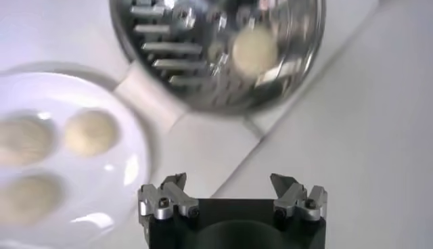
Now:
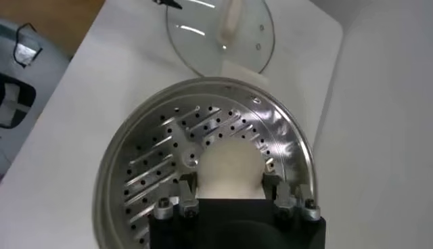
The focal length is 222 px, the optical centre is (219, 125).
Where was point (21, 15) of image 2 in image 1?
out of view
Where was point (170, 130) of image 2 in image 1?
out of view
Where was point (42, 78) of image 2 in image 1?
out of view
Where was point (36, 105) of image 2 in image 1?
out of view
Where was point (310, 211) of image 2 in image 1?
on the gripper
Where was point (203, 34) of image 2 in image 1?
out of view
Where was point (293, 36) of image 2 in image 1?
out of view
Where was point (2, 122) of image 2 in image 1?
out of view
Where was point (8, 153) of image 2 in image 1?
out of view
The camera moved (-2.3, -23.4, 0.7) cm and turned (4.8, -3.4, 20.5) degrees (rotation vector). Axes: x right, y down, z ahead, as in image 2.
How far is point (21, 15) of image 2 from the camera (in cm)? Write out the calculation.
Same point in image 1: out of view, so can't triangulate
Depth ≈ 102.0 cm
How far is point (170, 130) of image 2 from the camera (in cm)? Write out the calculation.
Same point in image 1: out of view, so can't triangulate
Depth ≈ 33.5 cm
